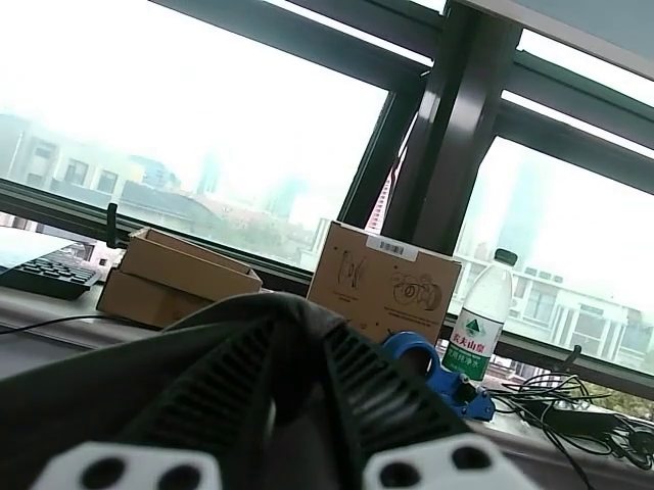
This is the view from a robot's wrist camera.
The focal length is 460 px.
The surface at (486, 205) and the surface at (421, 208) differ in depth, and the closer of them is the surface at (421, 208).
In camera coordinates, the surface at (403, 78) has a depth of 0.802m.
The camera depth at the surface at (15, 157) is 0.837m.
Relative to the camera, the surface at (170, 75) sits at a depth of 0.845m.
The surface at (115, 124) appears at a camera distance of 0.847m.
The surface at (128, 115) sits 0.848m from the camera.
